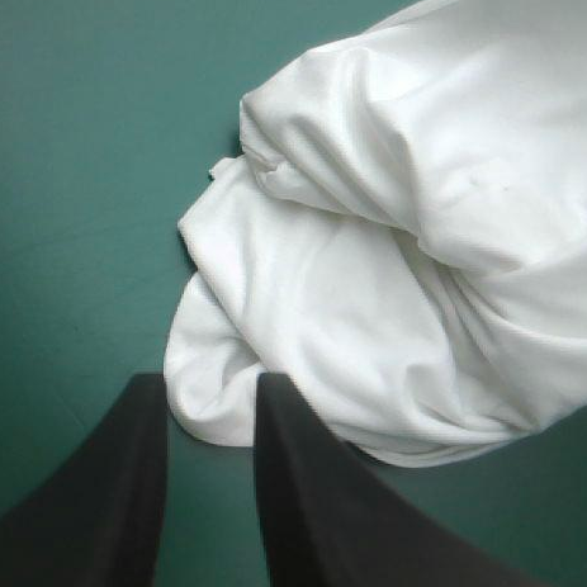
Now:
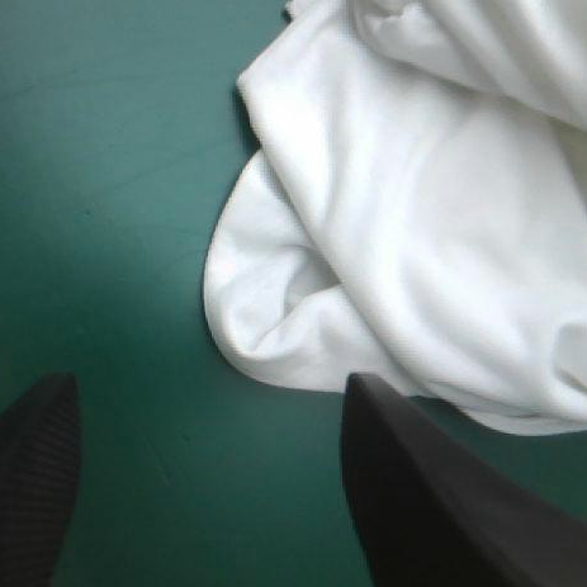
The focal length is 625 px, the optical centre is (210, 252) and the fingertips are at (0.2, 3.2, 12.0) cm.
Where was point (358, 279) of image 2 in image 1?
[268, 353]
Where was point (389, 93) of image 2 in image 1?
[282, 222]
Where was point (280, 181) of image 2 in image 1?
[213, 292]
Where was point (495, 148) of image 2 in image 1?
[355, 251]
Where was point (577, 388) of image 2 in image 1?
[434, 416]
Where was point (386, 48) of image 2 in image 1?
[274, 192]
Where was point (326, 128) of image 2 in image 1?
[240, 250]
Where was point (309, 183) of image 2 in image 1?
[233, 290]
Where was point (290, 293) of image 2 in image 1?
[227, 372]
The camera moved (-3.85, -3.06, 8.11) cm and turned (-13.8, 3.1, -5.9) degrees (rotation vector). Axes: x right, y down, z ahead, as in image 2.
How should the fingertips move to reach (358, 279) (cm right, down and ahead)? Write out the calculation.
In image 1: (268, 353)
Lens distortion: small
With the camera's turn undone = (268, 353) rotated by (13.8, -3.1, 5.9) degrees = (231, 205)
Shift in x = 231 − 358 = -127 px
Pixels from centre = 231 − 210 = 21 px
Depth = (focal length × move right − pixels from centre × move ahead) / shift = (625 × (-3.85) − 21 × 8.11) / (-127) = (-2406.25 − 170.31) / (-127) = -2576.56 / (-127) = 20.3 cm
Right of the camera = (x − centre x) × depth / focal length = (358 − 210) × 20.3 / 625 = 4.8 cm
Down from the camera = (y − centre y) × depth / focal length = (279 − 252) × 20.3 / 625 = 0.9 cm
Offset = (right, down, depth) − fingertips = (4.8, 0.9, 20.3) − (0.2, 3.2, 12.0) = (4.6, -2.3, 8.3) cm
Between the fingers? no
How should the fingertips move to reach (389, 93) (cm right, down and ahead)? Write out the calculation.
In image 1: (282, 222)
Lens distortion: small
With the camera's turn undone = (282, 222) rotated by (13.8, -3.1, 5.9) degrees = (261, 73)
Shift in x = 261 − 389 = -128 px
Pixels from centre = 261 − 210 = 51 px
Depth = (focal length × move right − pixels from centre × move ahead) / shift = (625 × (-3.85) − 51 × 8.11) / (-128) = (-2406.25 − 413.61) / (-128) = -2819.86 / (-128) = 22.0 cm
Right of the camera = (x − centre x) × depth / focal length = (389 − 210) × 22.0 / 625 = 6.3 cm
Down from the camera = (y − centre y) × depth / focal length = (93 − 252) × 22.0 / 625 = -5.6 cm
Offset = (right, down, depth) − fingertips = (6.3, -5.6, 22.0) − (0.2, 3.2, 12.0) = (6.1, -8.8, 10.0) cm
Between the fingers? no
